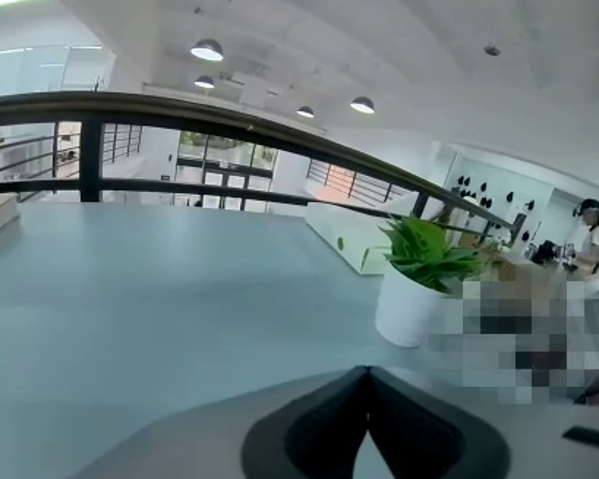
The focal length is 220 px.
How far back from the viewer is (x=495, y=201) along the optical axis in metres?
3.863

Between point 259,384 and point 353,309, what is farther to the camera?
point 353,309

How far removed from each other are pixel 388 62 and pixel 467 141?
2.395 meters

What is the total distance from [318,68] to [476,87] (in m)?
3.683

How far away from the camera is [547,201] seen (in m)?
2.844

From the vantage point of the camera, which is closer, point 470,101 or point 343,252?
point 343,252

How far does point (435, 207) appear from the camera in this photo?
3.482 metres

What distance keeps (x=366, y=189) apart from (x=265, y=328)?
5.717 m

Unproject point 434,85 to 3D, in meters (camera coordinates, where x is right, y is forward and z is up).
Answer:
(2.574, 3.565, 3.351)

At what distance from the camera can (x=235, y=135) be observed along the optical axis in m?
0.642

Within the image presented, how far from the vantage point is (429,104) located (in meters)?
3.696

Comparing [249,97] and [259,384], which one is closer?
[259,384]

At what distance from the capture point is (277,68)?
5307mm

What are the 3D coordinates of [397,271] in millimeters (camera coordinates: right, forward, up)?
(109, 228, -36)

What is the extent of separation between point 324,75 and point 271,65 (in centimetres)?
141.6

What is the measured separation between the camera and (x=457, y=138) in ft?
10.643

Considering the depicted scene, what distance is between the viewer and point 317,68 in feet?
15.904
